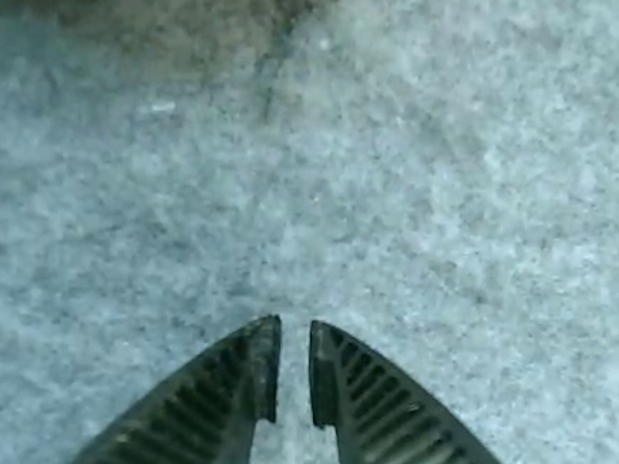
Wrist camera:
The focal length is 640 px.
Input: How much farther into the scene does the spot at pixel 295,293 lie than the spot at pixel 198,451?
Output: It's 3.5 centimetres deeper.
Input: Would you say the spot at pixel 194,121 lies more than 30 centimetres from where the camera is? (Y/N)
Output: N
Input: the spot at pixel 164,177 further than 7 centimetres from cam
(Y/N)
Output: Y
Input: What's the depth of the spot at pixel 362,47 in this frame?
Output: That's 13.2 centimetres.
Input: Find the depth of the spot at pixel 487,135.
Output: Approximately 13.3 centimetres.
